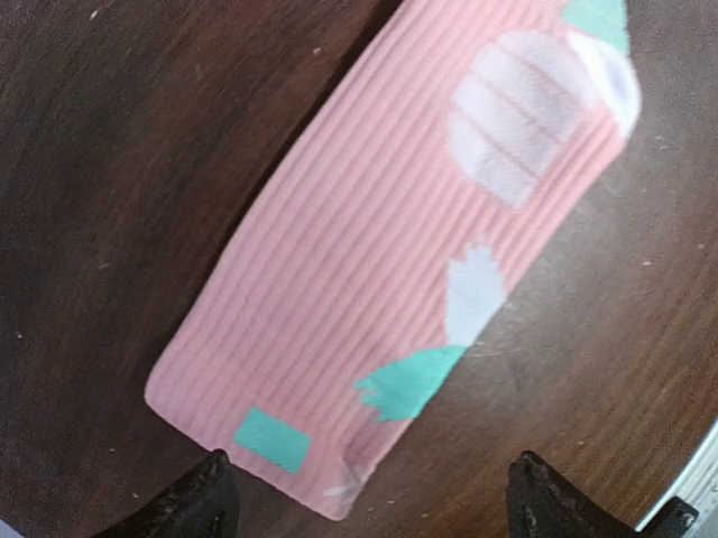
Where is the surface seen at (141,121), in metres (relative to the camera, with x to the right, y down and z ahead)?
(-0.076, -0.053, 0.104)

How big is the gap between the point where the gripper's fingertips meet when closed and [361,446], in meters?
0.04

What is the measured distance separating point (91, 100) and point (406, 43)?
0.11m

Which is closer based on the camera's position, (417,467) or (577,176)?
(577,176)

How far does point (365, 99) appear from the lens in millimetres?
108

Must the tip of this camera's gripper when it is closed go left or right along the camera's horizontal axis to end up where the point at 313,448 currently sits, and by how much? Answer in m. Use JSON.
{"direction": "left", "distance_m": 0.020}

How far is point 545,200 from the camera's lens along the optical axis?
0.378 ft

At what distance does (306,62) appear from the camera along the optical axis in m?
0.11

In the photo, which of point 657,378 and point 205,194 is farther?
point 657,378

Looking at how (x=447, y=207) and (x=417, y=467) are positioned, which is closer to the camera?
(x=447, y=207)

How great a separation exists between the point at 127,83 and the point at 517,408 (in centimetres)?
19.5

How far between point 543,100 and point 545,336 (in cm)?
8.9

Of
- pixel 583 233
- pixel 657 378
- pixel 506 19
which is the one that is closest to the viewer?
pixel 506 19

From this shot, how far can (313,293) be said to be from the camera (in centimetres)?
11.8

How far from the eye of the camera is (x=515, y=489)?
90mm

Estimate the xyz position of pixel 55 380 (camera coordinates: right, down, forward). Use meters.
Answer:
(-0.128, 0.041, 0.115)

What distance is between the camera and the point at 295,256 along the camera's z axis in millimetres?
116

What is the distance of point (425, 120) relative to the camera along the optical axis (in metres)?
0.11

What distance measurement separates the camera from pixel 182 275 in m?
0.12

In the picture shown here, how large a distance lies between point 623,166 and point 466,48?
85 mm

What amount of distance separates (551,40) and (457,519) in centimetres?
20.5

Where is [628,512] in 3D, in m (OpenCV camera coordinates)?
(0.174, 0.156, 0.179)

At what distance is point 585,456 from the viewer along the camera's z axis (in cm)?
15.7

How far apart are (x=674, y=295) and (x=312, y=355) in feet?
0.58

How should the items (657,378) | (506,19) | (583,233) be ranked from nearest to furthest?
1. (506,19)
2. (583,233)
3. (657,378)

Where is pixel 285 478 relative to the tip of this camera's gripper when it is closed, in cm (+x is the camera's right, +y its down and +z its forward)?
(-2.9, 1.3, 1.9)

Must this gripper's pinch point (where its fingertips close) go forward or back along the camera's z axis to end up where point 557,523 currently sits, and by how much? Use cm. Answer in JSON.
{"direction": "back", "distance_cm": 2.9}
